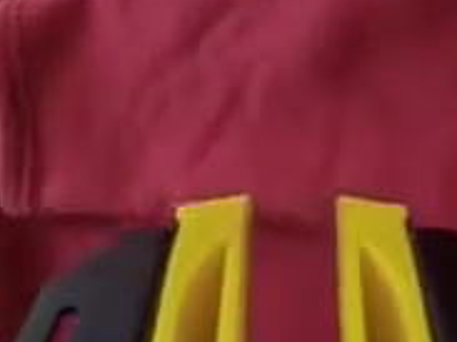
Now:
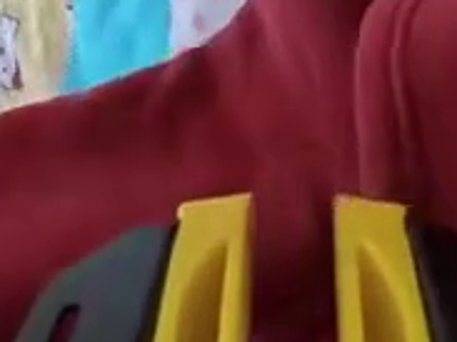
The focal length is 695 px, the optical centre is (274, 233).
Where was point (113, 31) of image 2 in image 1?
out of view
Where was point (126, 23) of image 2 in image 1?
out of view
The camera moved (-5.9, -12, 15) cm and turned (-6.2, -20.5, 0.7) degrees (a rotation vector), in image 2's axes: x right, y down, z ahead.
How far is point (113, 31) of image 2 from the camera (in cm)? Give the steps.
In image 1: out of view, so can't triangulate
Depth by eye ≈ 41.1 cm
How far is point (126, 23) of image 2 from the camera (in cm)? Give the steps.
In image 1: out of view, so can't triangulate
Depth by eye ≈ 40.0 cm
